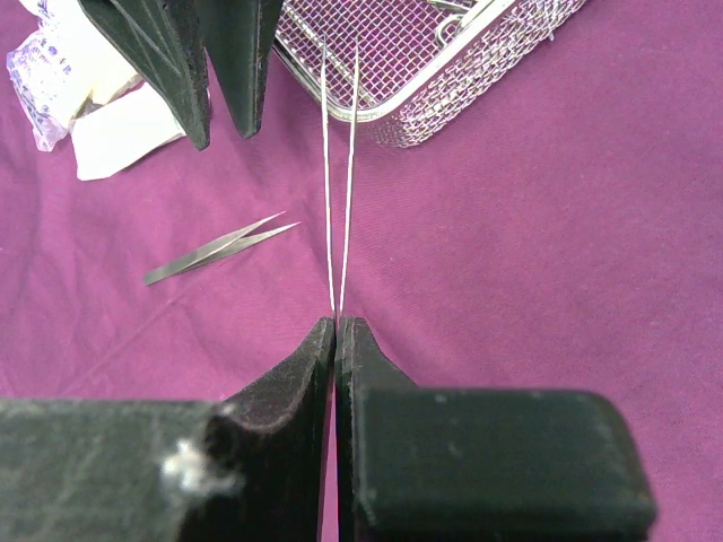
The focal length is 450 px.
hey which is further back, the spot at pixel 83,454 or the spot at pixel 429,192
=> Probably the spot at pixel 429,192.
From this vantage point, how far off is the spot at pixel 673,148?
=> Its depth is about 8 inches.
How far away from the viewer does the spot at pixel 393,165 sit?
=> 10 inches.
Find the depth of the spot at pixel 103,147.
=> Somewhere near 13 inches.
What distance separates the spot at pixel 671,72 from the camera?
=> Approximately 9 inches.
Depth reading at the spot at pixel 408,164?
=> 10 inches.
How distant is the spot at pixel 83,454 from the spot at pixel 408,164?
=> Somewhere around 10 inches.
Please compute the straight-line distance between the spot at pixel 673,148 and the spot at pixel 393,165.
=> Estimated: 6 inches.
